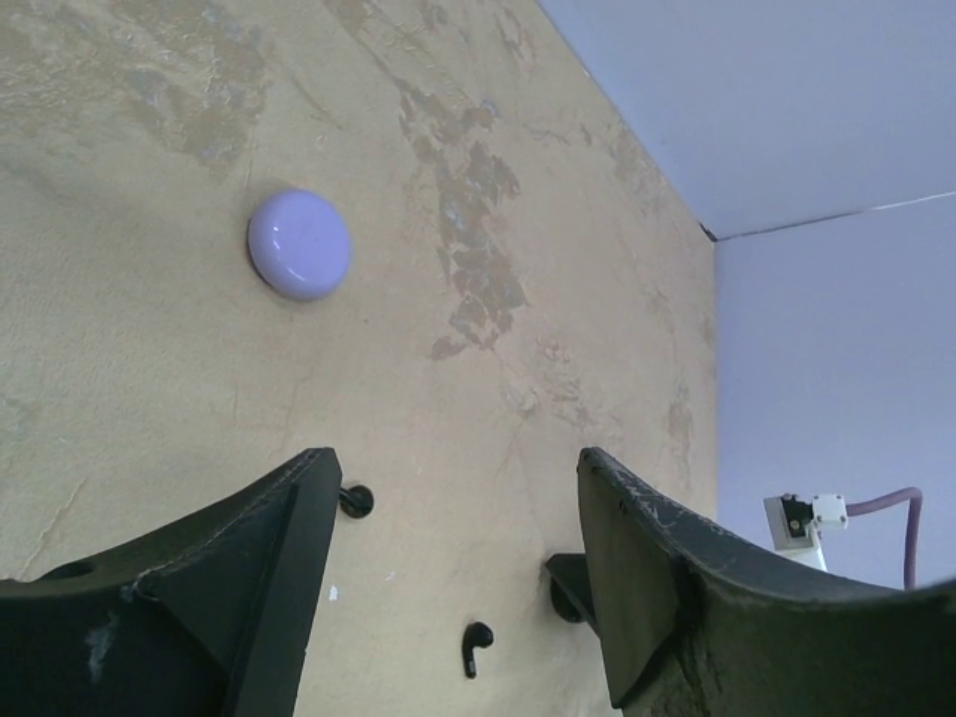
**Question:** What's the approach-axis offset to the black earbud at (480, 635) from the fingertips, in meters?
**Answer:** Roughly 0.032 m.

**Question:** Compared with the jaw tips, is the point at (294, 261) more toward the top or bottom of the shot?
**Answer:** Top.

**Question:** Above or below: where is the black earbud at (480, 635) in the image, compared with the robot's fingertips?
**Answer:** Below.

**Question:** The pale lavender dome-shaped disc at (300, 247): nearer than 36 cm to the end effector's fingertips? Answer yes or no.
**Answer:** yes

